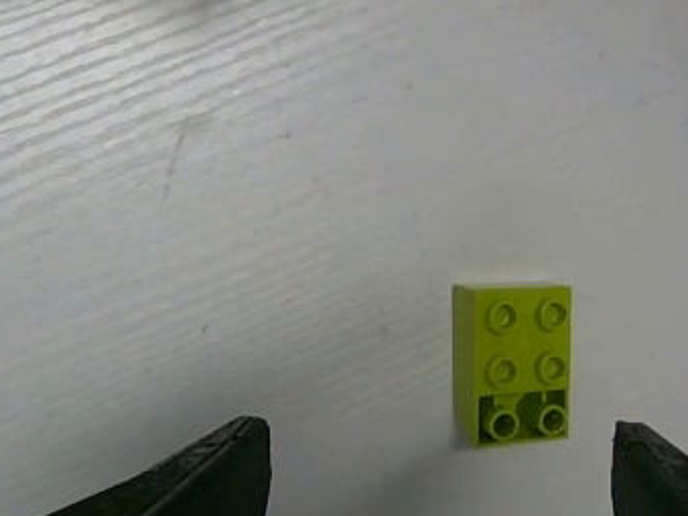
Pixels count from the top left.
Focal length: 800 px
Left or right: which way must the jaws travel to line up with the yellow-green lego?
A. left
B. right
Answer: B
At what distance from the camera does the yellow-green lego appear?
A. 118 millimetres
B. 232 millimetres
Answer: B
